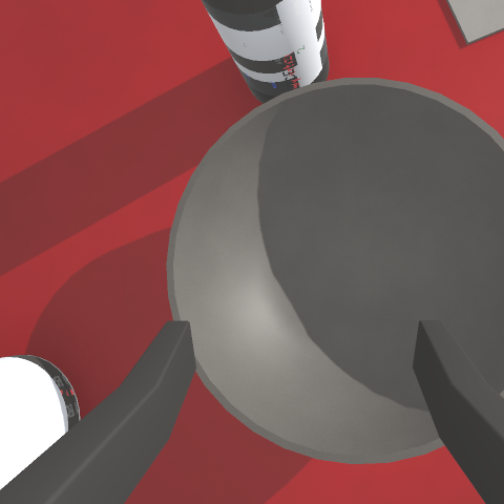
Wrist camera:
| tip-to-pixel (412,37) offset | right by 59 millimetres / up by 85 millimetres / forward by 156 millimetres |
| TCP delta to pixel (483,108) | right by 93 millimetres / up by 50 millimetres / forward by 129 millimetres |
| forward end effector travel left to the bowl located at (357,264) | 94 millimetres |
